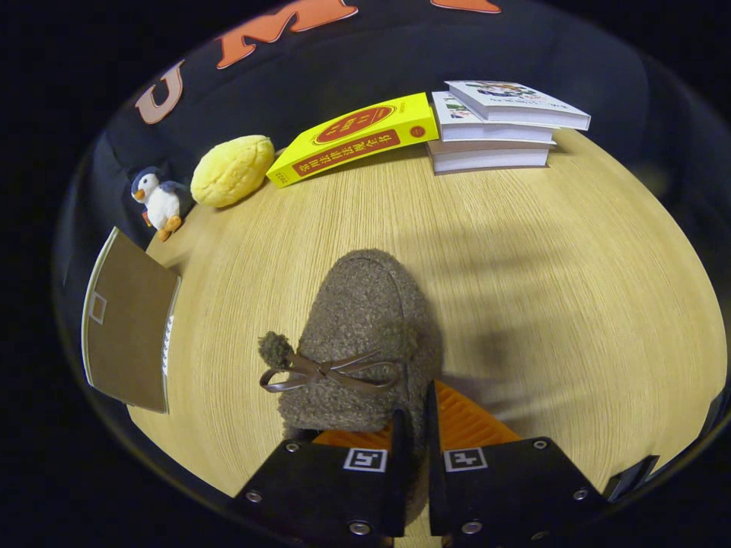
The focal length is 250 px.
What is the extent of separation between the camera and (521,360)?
0.14 meters

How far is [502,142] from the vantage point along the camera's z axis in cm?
23.4

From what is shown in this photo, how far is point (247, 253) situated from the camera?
0.31m

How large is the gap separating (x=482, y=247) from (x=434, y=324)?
0.09 meters

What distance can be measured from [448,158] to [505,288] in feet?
0.64

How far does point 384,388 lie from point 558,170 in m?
0.35

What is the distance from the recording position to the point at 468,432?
3.02 inches

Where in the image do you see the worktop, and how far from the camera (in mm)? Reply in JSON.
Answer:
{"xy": [571, 304], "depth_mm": 146}

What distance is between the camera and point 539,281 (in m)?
0.17

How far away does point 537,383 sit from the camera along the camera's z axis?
0.423ft

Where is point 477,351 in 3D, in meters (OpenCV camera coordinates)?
(0.079, 0.064, 0.159)

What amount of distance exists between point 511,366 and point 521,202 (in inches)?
7.45

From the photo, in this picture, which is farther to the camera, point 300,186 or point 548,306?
point 300,186

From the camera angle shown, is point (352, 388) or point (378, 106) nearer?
point (352, 388)

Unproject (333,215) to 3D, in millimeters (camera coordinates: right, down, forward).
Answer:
(-40, -79, 289)

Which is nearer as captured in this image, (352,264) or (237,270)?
(352,264)

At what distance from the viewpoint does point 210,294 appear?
0.992 feet

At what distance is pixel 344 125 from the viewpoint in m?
0.34
